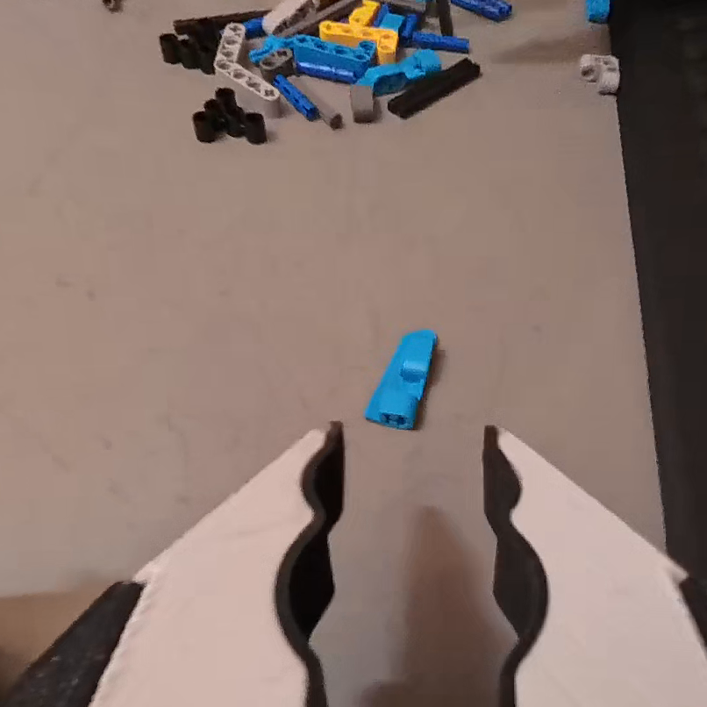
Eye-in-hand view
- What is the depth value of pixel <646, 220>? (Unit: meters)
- Roughly 0.251 m from the viewpoint.
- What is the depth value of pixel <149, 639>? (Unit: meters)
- Roughly 0.081 m from the viewpoint.
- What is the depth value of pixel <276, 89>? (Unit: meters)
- Roughly 0.295 m from the viewpoint.
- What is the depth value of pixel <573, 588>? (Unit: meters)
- Roughly 0.085 m from the viewpoint.
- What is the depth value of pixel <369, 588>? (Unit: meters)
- Roughly 0.173 m from the viewpoint.
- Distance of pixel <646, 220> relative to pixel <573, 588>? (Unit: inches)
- Looks like 7.7 in.
